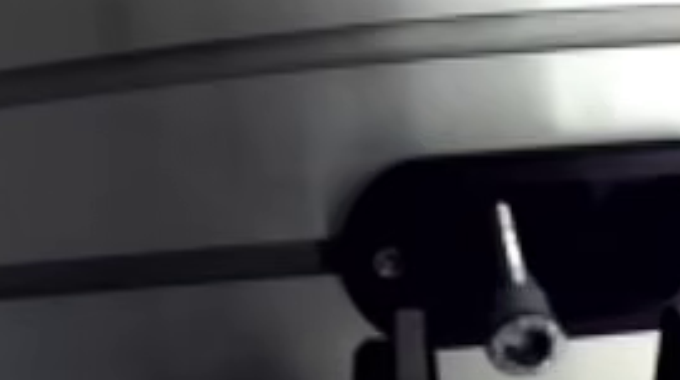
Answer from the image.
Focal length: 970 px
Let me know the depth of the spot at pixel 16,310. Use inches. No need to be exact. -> ~10 in
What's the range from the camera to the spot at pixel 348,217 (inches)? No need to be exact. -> ~9 in
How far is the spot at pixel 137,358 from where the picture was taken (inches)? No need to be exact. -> ~10 in
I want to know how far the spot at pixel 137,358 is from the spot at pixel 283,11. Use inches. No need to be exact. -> ~4 in
